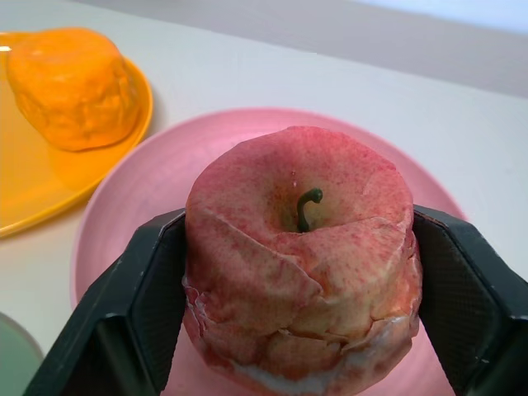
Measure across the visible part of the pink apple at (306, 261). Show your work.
Physical span ~ 5.6 cm
Opposite edges: (186, 261), (419, 261)
Span in pixels = 419 - 186 = 233 px
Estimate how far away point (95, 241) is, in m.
0.160
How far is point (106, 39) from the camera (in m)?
0.206
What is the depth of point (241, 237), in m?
0.072
